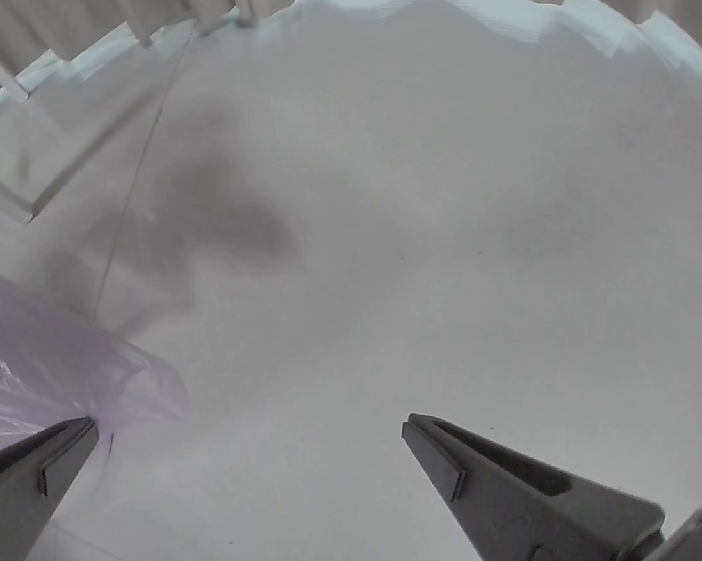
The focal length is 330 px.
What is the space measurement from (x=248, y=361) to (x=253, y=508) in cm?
11.4

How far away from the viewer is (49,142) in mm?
340

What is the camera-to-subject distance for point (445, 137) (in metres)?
0.324

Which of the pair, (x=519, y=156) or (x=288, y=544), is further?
(x=519, y=156)

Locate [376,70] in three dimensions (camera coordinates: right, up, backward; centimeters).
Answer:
(4.3, 24.6, -36.0)

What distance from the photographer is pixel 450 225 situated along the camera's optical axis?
29.1 centimetres

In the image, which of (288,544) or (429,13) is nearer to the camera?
(288,544)

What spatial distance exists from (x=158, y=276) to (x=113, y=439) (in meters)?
0.157

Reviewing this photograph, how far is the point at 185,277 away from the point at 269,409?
0.139 meters

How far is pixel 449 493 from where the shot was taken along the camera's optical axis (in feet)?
0.267

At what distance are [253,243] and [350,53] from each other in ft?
0.934

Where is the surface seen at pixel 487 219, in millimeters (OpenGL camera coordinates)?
(122, 51, -293)

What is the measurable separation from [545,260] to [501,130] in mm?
142

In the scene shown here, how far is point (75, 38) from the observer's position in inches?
13.88

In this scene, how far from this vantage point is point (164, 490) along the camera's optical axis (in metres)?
0.211

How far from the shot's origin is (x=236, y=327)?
0.848 feet

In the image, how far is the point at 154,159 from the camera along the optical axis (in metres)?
0.319

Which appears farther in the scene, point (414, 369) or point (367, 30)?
point (367, 30)

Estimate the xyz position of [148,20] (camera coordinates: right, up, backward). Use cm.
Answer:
(-28.8, 41.4, -35.9)

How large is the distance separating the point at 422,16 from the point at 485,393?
47.7cm

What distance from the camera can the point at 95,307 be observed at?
260 mm
